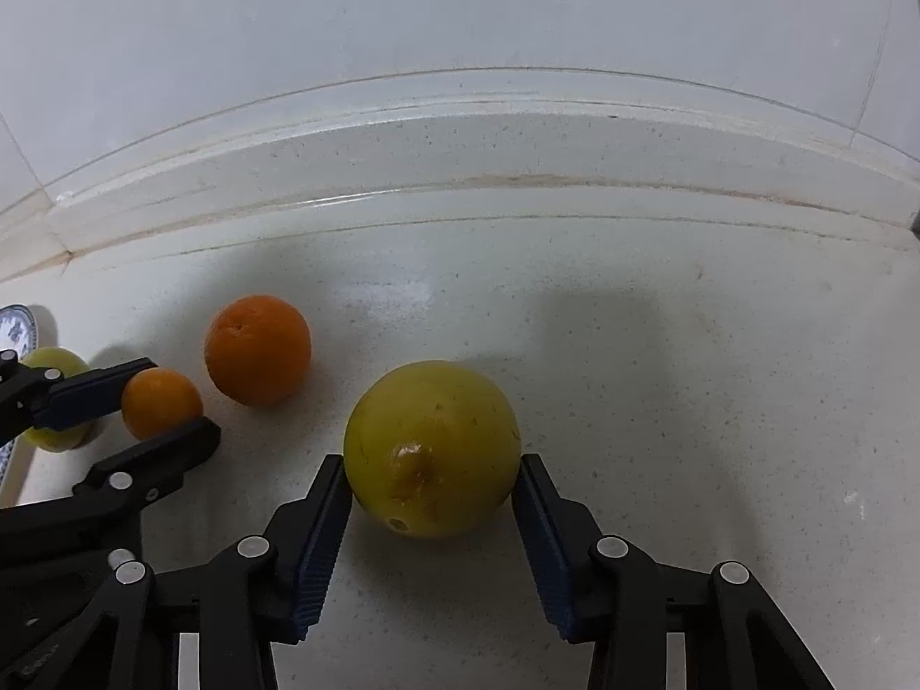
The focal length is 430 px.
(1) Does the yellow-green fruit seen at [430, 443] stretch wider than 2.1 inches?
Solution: no
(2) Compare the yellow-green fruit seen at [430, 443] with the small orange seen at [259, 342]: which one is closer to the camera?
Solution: yellow-green fruit
